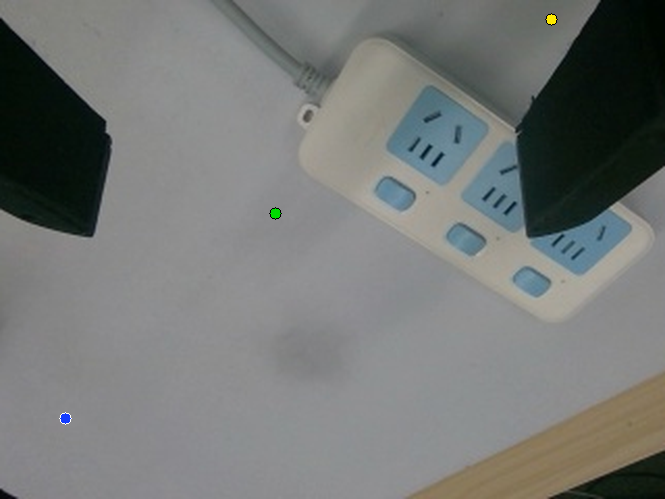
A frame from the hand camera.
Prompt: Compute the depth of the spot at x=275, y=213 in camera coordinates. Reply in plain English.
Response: Close to 26.4 cm.

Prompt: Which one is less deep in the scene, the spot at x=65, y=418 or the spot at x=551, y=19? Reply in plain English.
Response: That would be the spot at x=551, y=19.

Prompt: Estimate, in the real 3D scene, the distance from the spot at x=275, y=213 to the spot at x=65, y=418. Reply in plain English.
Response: It's about 28.7 cm.

